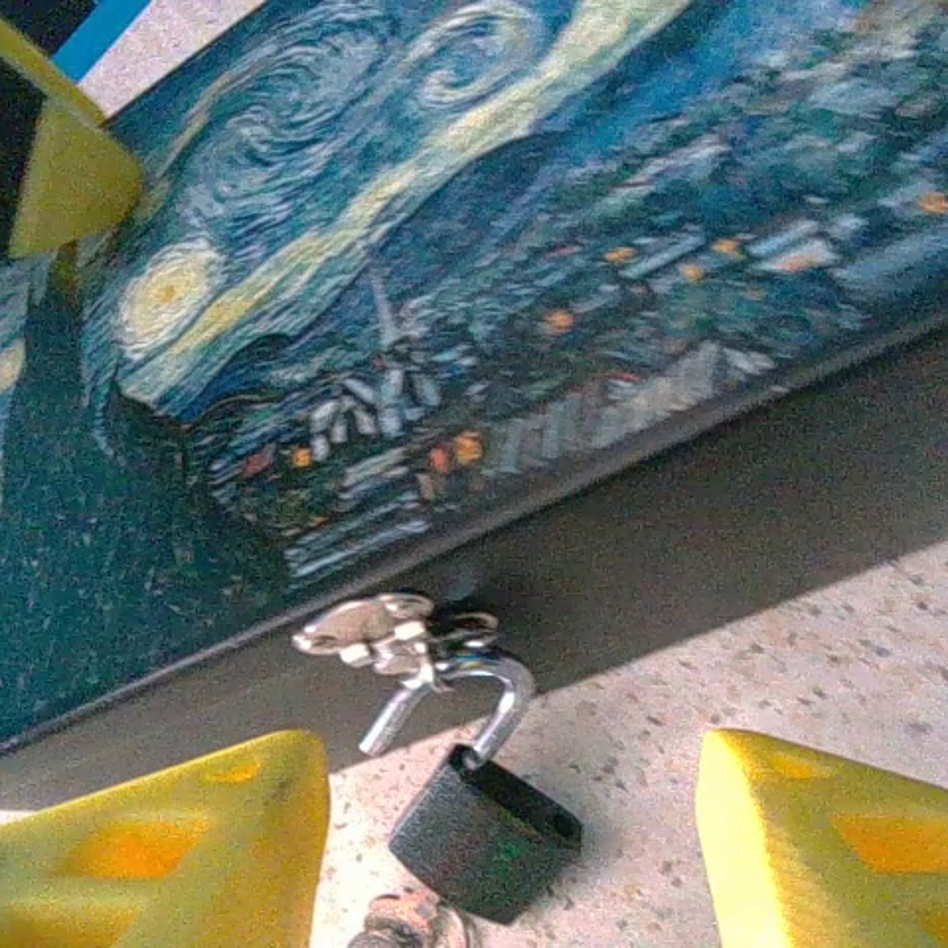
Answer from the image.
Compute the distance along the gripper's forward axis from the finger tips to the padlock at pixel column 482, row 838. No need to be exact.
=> approximately 3 cm
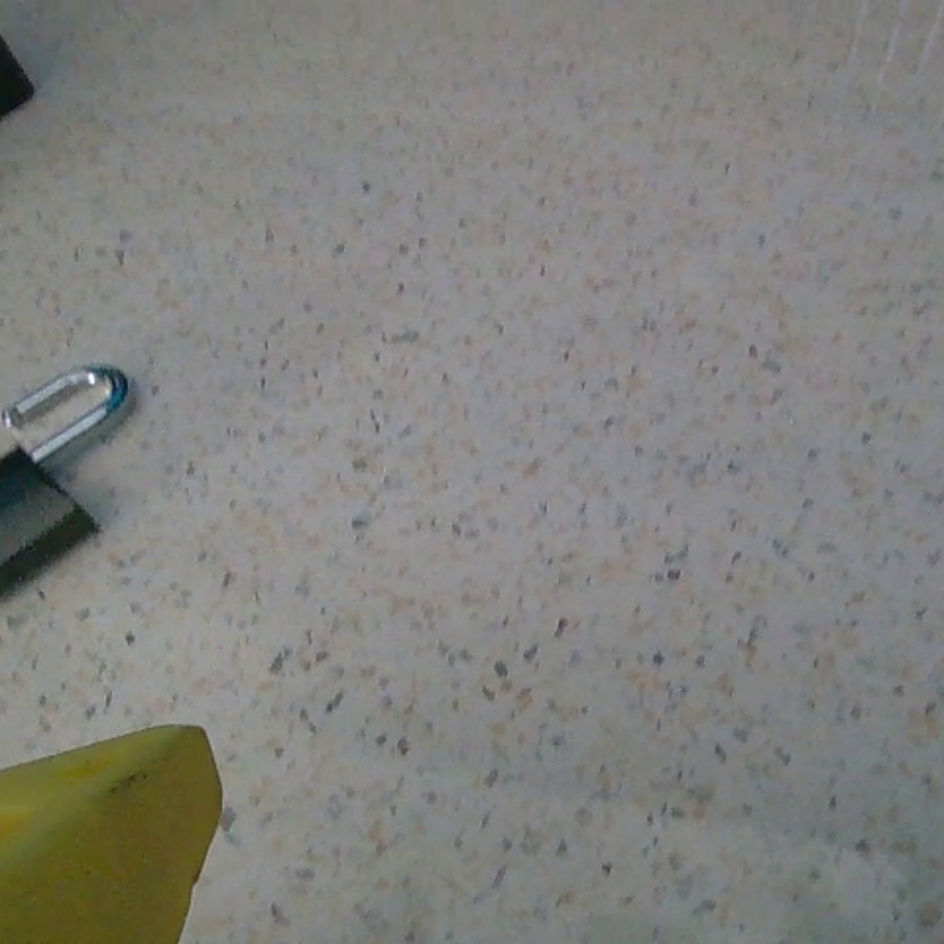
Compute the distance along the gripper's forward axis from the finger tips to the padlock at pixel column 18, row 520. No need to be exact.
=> approximately 9 cm
